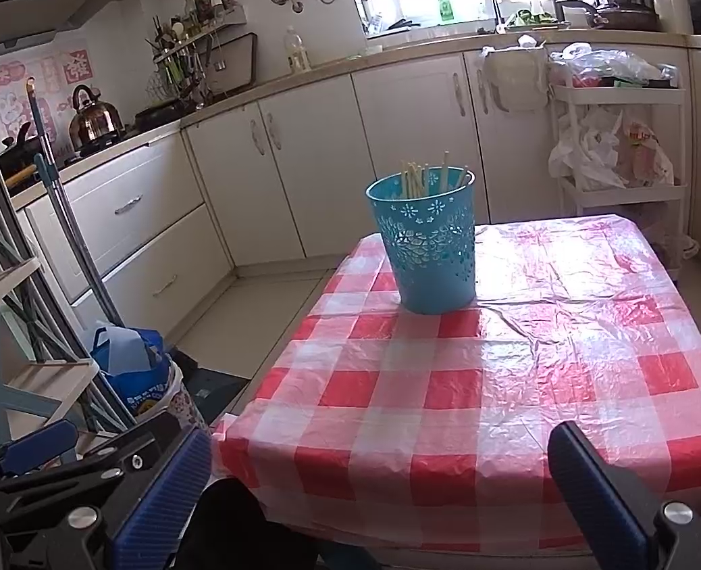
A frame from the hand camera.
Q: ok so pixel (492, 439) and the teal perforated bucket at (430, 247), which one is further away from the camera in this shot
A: The teal perforated bucket at (430, 247)
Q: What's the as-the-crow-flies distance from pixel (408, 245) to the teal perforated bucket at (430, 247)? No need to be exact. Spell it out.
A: One inch
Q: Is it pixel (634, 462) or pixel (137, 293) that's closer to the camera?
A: Pixel (634, 462)
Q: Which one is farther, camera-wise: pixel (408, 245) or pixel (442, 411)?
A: Pixel (408, 245)
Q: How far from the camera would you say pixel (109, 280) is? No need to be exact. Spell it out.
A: Forty-eight inches
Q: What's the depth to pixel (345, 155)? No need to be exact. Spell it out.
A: Fifty-six inches
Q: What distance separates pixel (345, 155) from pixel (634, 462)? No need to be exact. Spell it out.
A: Fifty-three inches
